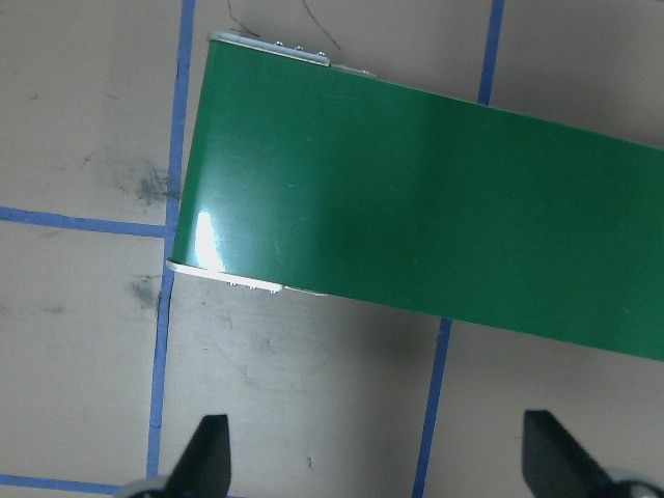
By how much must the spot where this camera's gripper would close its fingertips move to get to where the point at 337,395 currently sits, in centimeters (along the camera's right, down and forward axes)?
(-1.1, 7.2, 26.3)

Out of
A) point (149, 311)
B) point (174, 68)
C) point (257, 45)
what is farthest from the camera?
point (149, 311)

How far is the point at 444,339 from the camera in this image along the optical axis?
0.420 metres

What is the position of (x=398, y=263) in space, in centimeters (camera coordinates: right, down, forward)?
(4.3, 1.0, 33.4)

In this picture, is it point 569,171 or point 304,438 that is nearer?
point 569,171

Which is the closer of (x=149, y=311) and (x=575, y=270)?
(x=575, y=270)

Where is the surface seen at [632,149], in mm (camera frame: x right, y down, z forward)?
(209, -70, 338)

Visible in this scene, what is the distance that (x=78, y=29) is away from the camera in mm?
371

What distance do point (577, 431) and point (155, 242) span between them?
412 mm

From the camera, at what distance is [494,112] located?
0.327m

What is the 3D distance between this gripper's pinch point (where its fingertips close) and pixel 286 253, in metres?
0.184

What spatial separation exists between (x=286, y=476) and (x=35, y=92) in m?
0.384

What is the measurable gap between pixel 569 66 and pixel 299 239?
266 millimetres

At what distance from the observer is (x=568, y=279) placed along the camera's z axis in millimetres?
344

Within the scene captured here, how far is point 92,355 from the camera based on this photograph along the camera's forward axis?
1.338 feet

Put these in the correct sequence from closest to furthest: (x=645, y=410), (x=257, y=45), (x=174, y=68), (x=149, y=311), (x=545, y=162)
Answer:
1. (x=257, y=45)
2. (x=545, y=162)
3. (x=174, y=68)
4. (x=149, y=311)
5. (x=645, y=410)

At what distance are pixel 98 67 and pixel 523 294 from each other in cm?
36.6

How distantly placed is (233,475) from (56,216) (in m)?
0.270

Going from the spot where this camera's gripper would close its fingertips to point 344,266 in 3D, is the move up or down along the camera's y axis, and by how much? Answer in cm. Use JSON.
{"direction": "up", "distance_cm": 4.6}

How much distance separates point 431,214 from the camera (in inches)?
13.11

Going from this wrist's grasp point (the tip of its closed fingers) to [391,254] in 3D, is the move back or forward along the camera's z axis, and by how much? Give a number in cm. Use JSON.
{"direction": "forward", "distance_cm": 17.3}

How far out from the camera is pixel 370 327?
41.5cm

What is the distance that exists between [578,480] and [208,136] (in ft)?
0.927

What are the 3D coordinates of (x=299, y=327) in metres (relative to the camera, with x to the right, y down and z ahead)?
(-0.032, 0.068, 0.412)

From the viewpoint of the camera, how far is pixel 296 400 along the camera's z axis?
42.2 cm

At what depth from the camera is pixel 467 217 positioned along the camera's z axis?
0.335m

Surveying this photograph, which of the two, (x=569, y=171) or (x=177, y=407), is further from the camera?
(x=177, y=407)
